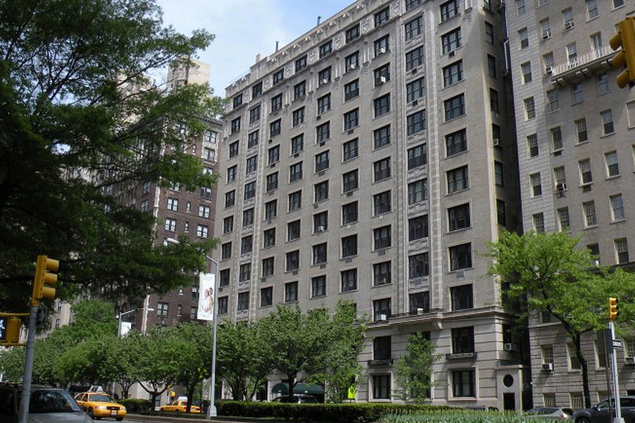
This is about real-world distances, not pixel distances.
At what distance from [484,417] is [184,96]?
16247 mm

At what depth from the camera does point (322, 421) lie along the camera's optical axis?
107 ft

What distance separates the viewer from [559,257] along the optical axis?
3579cm

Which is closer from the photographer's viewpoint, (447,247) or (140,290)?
(140,290)

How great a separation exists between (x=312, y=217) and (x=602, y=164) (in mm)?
28664

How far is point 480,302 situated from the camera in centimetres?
4752

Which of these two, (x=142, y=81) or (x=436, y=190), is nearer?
(x=142, y=81)

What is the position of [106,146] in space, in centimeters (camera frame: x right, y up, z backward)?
(-566, 175, -1850)

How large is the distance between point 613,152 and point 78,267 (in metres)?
36.2

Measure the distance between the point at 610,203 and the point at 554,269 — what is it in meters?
10.5

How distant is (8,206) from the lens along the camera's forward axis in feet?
65.1

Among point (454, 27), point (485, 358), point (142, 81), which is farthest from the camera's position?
point (454, 27)

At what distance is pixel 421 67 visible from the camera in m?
57.2

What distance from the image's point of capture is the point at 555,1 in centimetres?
4969

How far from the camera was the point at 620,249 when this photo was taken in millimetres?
42321

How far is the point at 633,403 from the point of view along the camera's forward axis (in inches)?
1186

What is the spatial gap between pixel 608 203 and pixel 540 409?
14.7m

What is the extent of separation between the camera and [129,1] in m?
20.6

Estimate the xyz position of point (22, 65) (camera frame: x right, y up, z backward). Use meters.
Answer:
(-8.37, 4.18, -19.61)

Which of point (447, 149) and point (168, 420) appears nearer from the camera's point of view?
point (168, 420)

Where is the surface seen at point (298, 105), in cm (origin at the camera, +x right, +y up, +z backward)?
(-194, 1123, -7101)

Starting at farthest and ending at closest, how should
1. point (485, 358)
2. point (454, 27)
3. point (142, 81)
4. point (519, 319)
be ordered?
point (454, 27), point (485, 358), point (519, 319), point (142, 81)

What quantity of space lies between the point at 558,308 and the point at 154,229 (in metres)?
21.9
